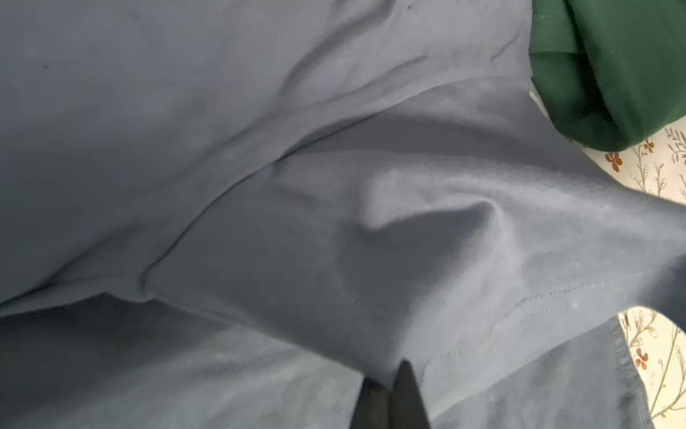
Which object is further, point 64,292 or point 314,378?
point 314,378

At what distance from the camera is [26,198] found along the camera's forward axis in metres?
0.148

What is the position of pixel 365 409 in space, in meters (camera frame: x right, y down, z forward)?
(0.005, 0.036, 0.082)

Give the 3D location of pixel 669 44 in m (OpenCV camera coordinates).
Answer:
(0.232, -0.112, 0.237)

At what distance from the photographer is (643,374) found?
23.2 cm

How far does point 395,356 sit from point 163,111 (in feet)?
0.422

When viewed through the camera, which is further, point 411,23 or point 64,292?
point 411,23

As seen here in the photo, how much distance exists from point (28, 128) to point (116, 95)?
0.096 feet

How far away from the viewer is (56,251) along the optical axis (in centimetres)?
14.9

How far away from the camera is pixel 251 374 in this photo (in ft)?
0.548

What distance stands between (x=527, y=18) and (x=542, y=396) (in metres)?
0.201

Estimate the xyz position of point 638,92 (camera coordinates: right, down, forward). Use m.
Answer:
(0.181, -0.069, 0.209)

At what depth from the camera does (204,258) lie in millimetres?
155

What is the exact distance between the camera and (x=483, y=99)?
198 millimetres

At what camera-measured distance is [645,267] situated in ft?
0.458

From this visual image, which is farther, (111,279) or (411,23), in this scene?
(411,23)

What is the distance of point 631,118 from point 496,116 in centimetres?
9.2

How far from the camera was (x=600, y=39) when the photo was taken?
0.685 ft

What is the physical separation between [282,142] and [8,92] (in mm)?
96

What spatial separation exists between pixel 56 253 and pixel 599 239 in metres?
0.196

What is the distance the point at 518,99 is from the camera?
8.10 inches
